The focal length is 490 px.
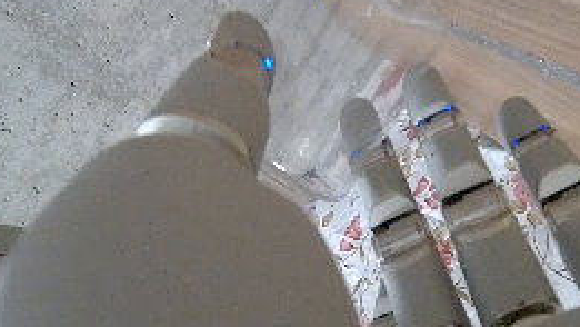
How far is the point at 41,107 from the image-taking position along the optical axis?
2.428ft

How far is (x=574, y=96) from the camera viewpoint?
32.4 cm

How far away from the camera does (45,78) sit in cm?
72.9

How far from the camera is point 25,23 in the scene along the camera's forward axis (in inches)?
27.36

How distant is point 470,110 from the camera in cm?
59.7

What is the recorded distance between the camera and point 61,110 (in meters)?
0.752

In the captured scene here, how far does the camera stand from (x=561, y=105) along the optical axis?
0.355 metres

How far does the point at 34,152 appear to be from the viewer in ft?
2.491

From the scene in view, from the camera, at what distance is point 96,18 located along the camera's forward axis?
0.724 metres

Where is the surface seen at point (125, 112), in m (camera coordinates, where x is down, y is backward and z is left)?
(-0.067, -0.789, 0.244)
